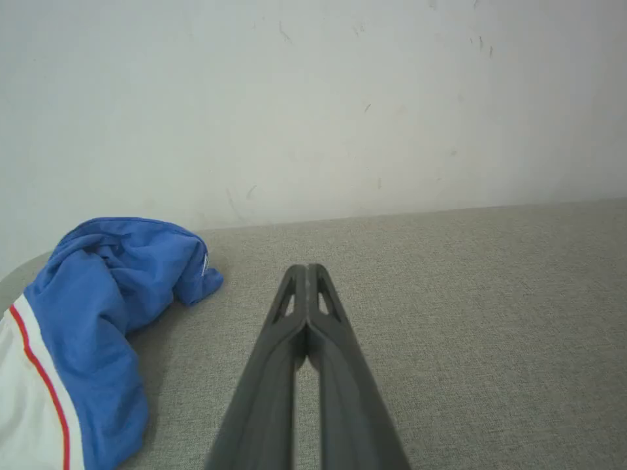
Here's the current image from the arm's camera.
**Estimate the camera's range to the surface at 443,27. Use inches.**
17.1 in.

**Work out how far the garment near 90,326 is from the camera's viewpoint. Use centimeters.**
21.4 cm.

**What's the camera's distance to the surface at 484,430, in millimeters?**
202 mm.

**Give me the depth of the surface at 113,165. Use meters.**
0.524 m.

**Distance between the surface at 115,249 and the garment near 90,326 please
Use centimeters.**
11.6 cm.

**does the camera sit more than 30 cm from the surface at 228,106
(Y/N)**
Y.

